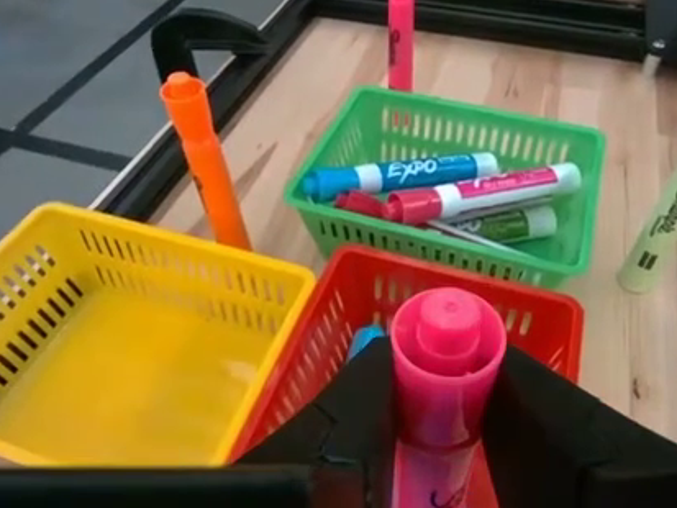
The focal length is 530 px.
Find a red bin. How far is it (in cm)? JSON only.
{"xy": [372, 279], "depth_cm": 25.1}
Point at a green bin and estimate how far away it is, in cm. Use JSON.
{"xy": [394, 125], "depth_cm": 34.0}
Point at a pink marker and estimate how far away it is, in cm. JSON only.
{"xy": [448, 328], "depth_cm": 7.8}
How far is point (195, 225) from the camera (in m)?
0.34
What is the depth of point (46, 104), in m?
1.89
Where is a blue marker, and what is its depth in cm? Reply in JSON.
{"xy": [376, 177], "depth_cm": 28.3}
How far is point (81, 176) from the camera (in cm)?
164.1
